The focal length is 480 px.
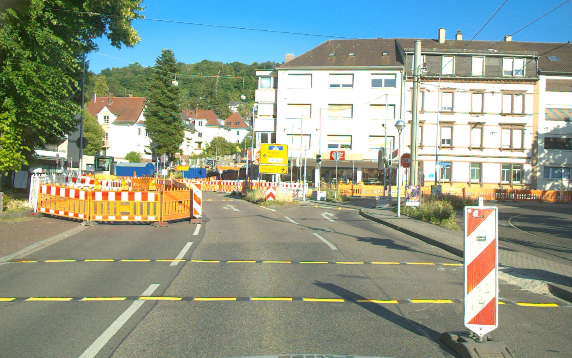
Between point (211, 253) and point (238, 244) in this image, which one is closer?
point (211, 253)

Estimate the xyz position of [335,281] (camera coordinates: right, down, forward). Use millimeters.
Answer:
(673, 1511, 7250)

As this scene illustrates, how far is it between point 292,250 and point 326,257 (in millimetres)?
1025

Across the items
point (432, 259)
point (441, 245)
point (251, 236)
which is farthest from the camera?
point (251, 236)

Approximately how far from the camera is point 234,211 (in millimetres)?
21138

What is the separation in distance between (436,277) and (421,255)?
2.32 meters

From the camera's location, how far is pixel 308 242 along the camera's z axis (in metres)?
11.4

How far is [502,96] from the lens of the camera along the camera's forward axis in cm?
4775

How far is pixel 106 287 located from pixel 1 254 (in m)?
4.16

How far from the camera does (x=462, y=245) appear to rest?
1098 cm

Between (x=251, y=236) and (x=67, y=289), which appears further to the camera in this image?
(x=251, y=236)

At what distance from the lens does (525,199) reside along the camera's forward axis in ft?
136

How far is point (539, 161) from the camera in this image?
4756 centimetres

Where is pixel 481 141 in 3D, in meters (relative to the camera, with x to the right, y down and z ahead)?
(18.95, -3.26, 47.71)

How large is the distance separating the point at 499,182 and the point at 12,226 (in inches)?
1747

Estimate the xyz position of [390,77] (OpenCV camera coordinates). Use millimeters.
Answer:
(9995, -9459, 48240)

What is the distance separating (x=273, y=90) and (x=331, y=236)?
39148 mm

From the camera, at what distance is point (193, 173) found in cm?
5781

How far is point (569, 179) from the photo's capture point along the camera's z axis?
156ft

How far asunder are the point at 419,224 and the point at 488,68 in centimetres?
3720

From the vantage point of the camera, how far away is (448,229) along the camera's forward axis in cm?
1492

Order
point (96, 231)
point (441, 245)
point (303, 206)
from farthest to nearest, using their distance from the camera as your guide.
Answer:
point (303, 206) → point (96, 231) → point (441, 245)

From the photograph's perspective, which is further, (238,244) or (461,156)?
(461,156)
